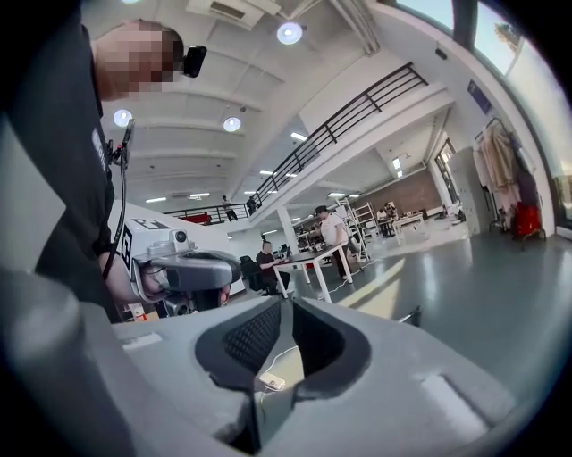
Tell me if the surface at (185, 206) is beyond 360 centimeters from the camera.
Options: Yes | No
Yes
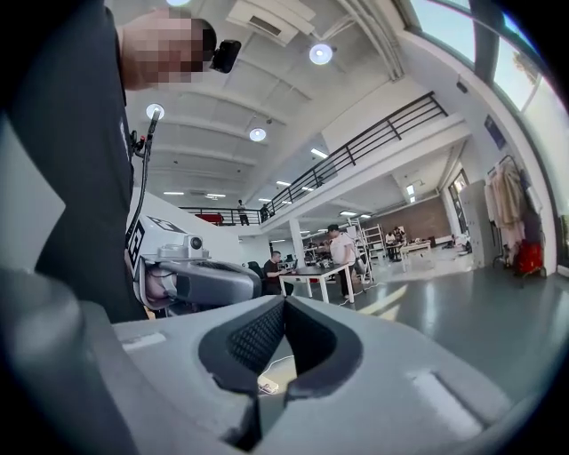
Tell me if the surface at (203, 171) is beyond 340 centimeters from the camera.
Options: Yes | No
Yes
